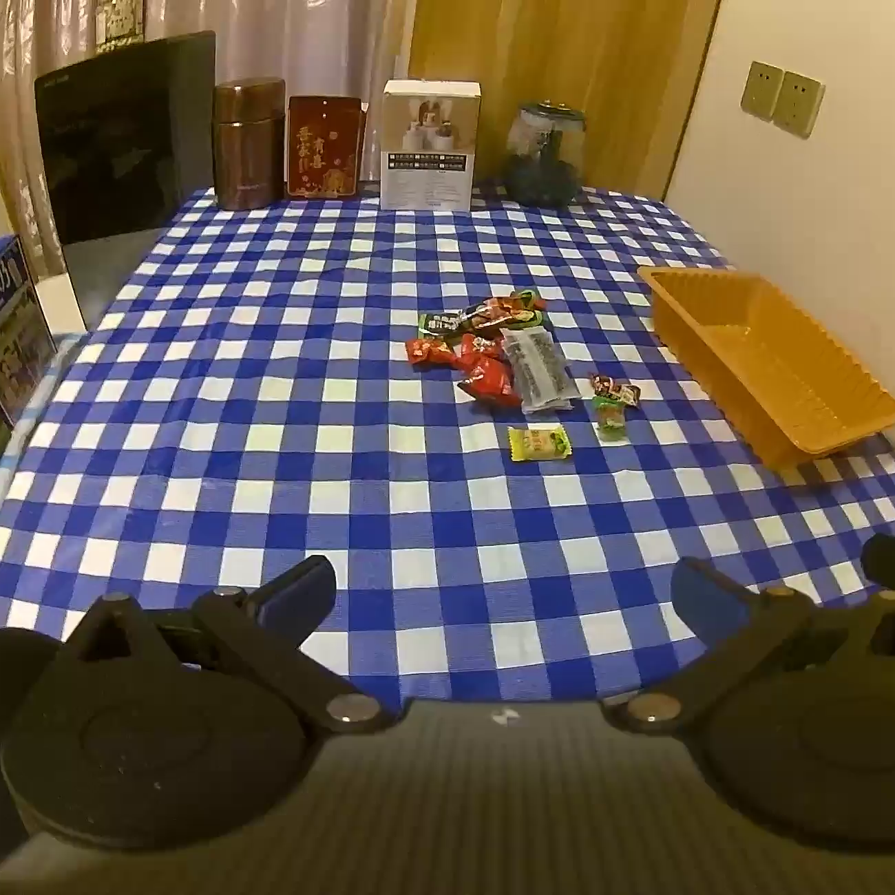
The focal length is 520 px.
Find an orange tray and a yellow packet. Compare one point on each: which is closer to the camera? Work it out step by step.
Orange tray: at (794, 393), depth ~ 50.3 cm
Yellow packet: at (527, 443), depth ~ 38.3 cm
Compare the depths: 38.3 < 50.3
Closer to the camera: yellow packet
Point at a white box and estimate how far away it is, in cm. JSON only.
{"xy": [427, 119], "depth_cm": 59.5}
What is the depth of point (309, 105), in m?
0.568
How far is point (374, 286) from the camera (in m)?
0.530
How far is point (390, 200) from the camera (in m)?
0.676
